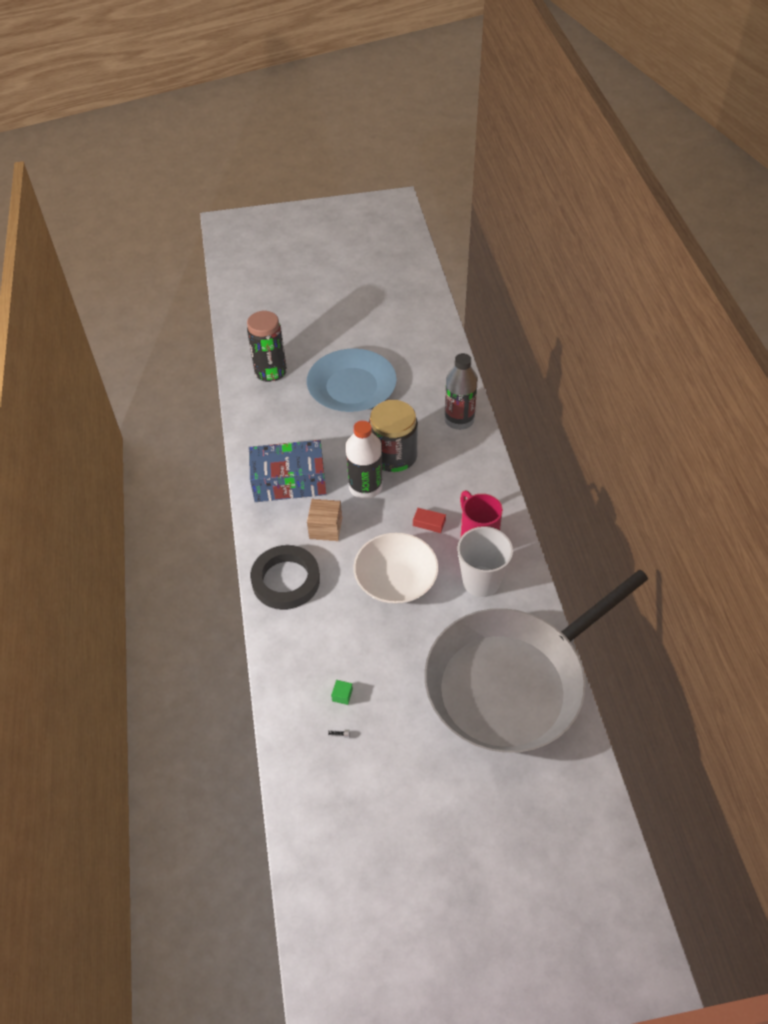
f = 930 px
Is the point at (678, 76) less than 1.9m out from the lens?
no
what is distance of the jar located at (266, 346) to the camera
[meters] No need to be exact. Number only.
1.8
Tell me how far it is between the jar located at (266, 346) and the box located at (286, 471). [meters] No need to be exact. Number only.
0.3
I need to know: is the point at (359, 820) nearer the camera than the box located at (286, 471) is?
yes
